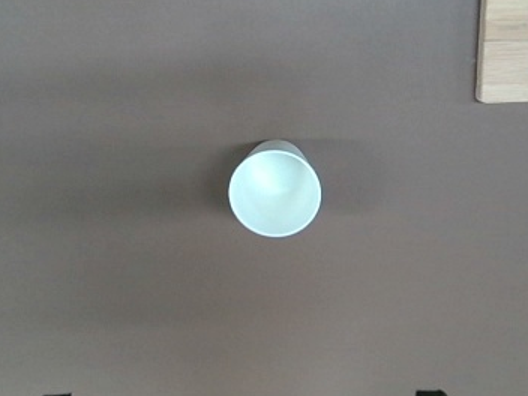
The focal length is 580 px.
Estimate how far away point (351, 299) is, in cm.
59.6
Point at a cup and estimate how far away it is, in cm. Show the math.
Position in the image: (273, 186)
Opposite edges: (244, 223), (306, 161)
Size in pixels = √((306 - 244)² + (223 - 161)²) = 88 px
Real size ≈ 8.1 cm
Depth = focal length × real size / size in pixels = 580 × 8.1 / 88 = 53.4 cm
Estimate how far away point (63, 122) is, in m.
0.542
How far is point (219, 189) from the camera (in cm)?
56.2
